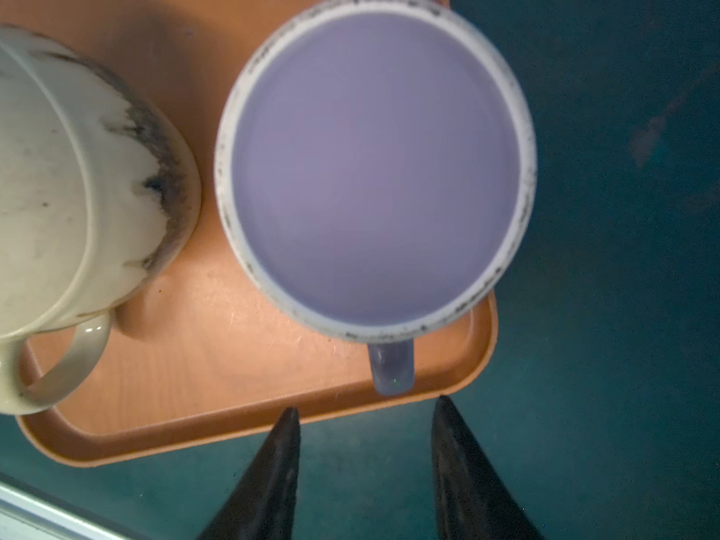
1. Looking through the wrist camera, on which side of the gripper would you not find the cream mug: left or right?
right
2. Where would you grab the tray at column 178, row 421, its right or left side, to pull it in toward the middle of the image?
right
3. If I push the cream mug from its right side, will it move toward the centre or away from the centre of the photo?
away from the centre
